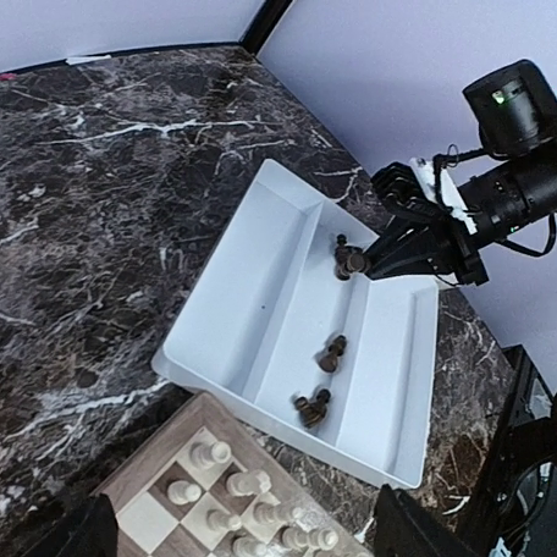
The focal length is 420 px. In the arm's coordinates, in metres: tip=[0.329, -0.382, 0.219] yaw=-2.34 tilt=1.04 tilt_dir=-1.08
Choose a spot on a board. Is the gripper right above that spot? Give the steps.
Board: pixel (169, 549)
Where the gripper would land: (105, 516)
Error right in the image ≈ 0.038 m
Error up in the image ≈ -0.019 m
Image right, in the arm's axes = (cos(yaw), sin(yaw)) = (cos(-2.34), sin(-2.34)) = (-0.696, -0.718)
Image up, in the arm's axes = (-sin(yaw), cos(yaw)) = (0.718, -0.696)
Move = error right × image right + error up × image up = 0.038 × (-0.696, -0.718) + (-0.019) × (0.718, -0.696) = (-0.040, -0.014) m
Target = tip + move = (0.329, -0.382) + (-0.040, -0.014) = (0.289, -0.396) m
Distance to move = √((-0.040)² + (-0.014)²) = 0.042 m
Lined up (within 0.02 m)? 0.042 ≥ 0.02, so no
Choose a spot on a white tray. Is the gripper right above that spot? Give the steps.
White tray: pixel (266, 304)
Where the gripper would land: (105, 516)
Error right in the image ≈ 0.129 m
Error up in the image ≈ 0.195 m
Image right, in the arm's axes = (cos(yaw), sin(yaw)) = (cos(-2.34), sin(-2.34)) = (-0.696, -0.718)
Image up, in the arm's axes = (-sin(yaw), cos(yaw)) = (0.718, -0.696)
Move = error right × image right + error up × image up = 0.129 × (-0.696, -0.718) + 0.195 × (0.718, -0.696) = (0.050, -0.228) m
Target = tip + move = (0.329, -0.382) + (0.050, -0.228) = (0.379, -0.610) m
Distance to move = √(0.050² + (-0.228)²) = 0.233 m
Lined up (within 0.02 m)? 0.233 ≥ 0.02, so no
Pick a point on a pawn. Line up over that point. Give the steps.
Pawn: pixel (182, 494)
Where the gripper would land: (105, 516)
Error right in the image ≈ 0.042 m
Error up in the image ≈ 0.018 m
Image right, in the arm's axes = (cos(yaw), sin(yaw)) = (cos(-2.34), sin(-2.34)) = (-0.696, -0.718)
Image up, in the arm's axes = (-sin(yaw), cos(yaw)) = (0.718, -0.696)
Move = error right × image right + error up × image up = 0.042 × (-0.696, -0.718) + 0.018 × (0.718, -0.696) = (-0.016, -0.043) m
Target = tip + move = (0.329, -0.382) + (-0.016, -0.043) = (0.313, -0.425) m
Distance to move = √((-0.016)² + (-0.043)²) = 0.046 m
Lined up before the move (within 0.02 m)? 0.046 ≥ 0.02, so no
